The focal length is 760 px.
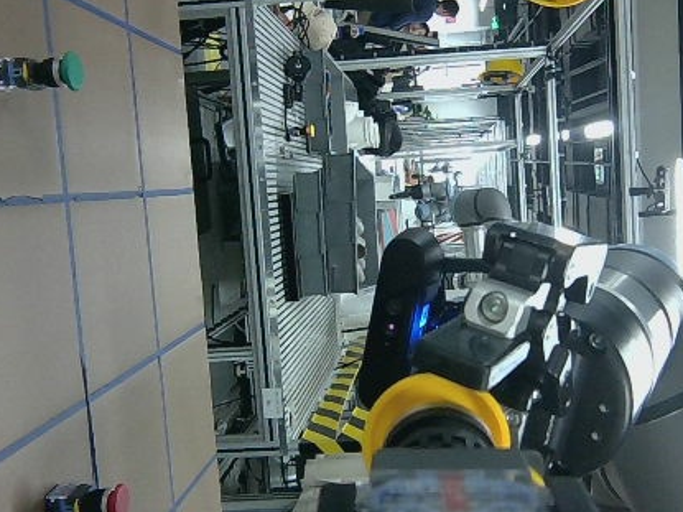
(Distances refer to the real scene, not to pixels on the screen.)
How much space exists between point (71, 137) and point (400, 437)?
819 millimetres

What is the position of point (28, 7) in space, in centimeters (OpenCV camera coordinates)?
(-33.3, -26.6, 83.3)

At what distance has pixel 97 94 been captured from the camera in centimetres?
98.9

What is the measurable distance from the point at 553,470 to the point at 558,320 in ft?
0.23

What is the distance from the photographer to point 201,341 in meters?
1.35

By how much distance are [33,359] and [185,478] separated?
0.50m

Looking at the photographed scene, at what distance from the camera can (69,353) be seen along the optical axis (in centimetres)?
88.8

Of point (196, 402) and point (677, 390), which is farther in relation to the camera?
point (196, 402)

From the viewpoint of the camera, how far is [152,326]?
113.3 cm

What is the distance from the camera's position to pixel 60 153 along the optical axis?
34.93 inches

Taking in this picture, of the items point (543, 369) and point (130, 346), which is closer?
point (543, 369)

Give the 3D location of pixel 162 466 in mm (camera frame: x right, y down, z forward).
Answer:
(-262, 309, 1142)

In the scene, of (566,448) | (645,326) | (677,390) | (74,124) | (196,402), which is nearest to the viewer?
(566,448)

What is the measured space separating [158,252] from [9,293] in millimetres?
404

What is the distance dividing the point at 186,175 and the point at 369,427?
1160 mm

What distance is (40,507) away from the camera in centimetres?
80.8

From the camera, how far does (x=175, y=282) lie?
48.67 inches

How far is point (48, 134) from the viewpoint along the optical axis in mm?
866

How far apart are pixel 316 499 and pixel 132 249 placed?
0.96 meters

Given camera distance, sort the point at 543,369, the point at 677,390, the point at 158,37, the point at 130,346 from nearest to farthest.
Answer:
the point at 543,369, the point at 677,390, the point at 130,346, the point at 158,37

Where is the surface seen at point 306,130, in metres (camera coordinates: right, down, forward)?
(-0.095, -0.347, 2.117)

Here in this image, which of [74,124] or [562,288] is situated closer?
[562,288]

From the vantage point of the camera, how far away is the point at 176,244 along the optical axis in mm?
1254
